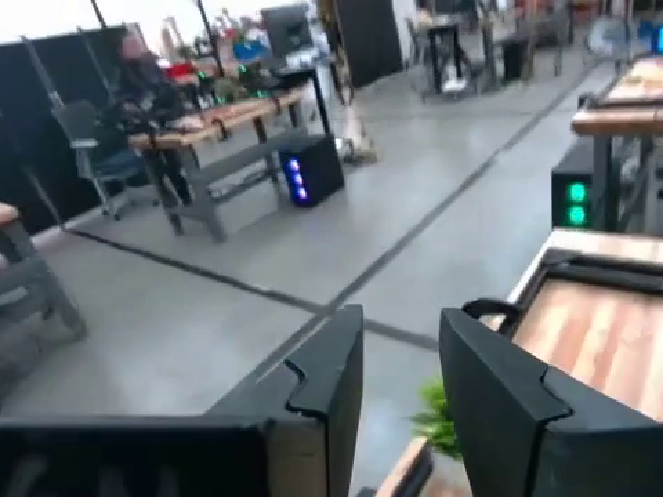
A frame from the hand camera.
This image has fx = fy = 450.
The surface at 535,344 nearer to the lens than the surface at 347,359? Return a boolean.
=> False
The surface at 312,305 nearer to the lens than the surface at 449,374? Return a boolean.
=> False
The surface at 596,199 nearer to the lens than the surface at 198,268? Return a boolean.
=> True
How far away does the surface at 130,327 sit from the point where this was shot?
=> 2.83 m
